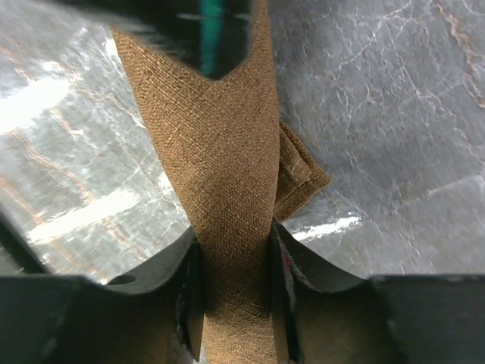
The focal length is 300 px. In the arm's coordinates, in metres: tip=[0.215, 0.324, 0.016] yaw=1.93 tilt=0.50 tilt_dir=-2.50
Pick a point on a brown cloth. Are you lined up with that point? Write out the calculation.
Brown cloth: at (228, 155)
Going straight down, the gripper lands at: (237, 224)
Error right in the picture ~ 0.003 m
Error up in the picture ~ 0.048 m
Picture right, in the arm's axes = (cos(yaw), sin(yaw)) = (cos(1.93), sin(1.93)) = (-0.352, 0.936)
Picture up, in the arm's axes = (-sin(yaw), cos(yaw)) = (-0.936, -0.352)
Move = error right * picture right + error up * picture up = 0.003 * (-0.352, 0.936) + 0.048 * (-0.936, -0.352) = (-0.046, -0.014) m
Goal = tip + move = (0.215, 0.324) + (-0.046, -0.014) = (0.169, 0.310) m
Length of the move = sqrt((-0.046)**2 + (-0.014)**2) = 0.048 m
Lined up (within 0.02 m)? 0.048 >= 0.02, so no
